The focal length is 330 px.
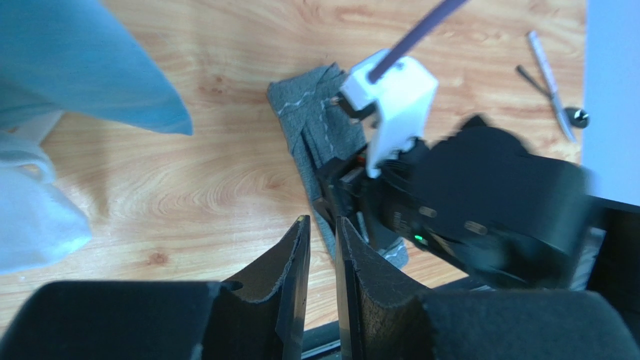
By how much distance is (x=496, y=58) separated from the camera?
0.499 metres

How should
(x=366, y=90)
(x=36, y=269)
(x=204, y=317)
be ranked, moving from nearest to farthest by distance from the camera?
(x=204, y=317), (x=366, y=90), (x=36, y=269)

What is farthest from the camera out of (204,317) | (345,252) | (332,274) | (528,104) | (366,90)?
(528,104)

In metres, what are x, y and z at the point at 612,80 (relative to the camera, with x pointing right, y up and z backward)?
(0.543, 0.193, -0.606)

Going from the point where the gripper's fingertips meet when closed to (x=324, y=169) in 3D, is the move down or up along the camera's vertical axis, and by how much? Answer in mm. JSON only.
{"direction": "up", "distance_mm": 29}

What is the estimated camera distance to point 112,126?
274 mm

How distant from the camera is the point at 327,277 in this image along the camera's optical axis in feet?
1.263

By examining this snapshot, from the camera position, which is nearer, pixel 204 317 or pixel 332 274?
pixel 204 317

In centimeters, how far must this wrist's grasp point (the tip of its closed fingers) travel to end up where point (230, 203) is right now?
20.0

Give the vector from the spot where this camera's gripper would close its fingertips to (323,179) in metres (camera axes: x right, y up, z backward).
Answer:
(0.000, 0.022, -0.089)

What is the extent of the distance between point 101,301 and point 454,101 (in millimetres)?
496

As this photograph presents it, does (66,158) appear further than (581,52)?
No

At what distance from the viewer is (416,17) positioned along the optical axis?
1.379ft

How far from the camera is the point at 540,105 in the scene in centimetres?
56.1

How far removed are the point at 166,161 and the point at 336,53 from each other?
0.217 m

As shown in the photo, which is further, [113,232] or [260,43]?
[260,43]

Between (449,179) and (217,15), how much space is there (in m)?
0.276

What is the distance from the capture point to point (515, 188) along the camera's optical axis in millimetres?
128

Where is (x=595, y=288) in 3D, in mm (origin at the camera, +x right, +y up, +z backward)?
(133, -52, -158)

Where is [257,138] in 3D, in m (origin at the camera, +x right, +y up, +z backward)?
(-0.069, 0.046, -0.334)

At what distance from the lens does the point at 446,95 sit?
0.454m

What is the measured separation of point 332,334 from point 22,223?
0.320 metres

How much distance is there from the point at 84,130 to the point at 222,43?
0.143 m

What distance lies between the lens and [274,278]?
0.079m

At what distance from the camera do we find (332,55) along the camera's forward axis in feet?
1.206

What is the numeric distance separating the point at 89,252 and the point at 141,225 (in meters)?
0.044

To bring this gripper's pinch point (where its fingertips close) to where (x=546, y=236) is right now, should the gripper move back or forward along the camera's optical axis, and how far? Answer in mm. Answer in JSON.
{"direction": "back", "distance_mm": 32}
